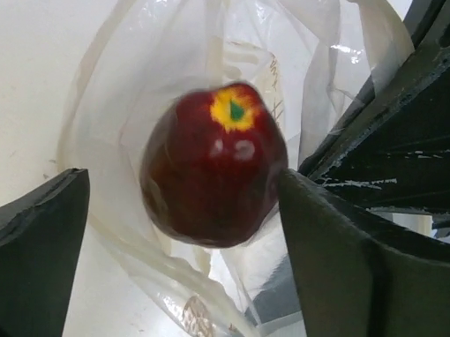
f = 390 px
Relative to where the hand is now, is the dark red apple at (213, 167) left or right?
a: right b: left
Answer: a
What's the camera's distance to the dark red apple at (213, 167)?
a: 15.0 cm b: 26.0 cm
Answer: a
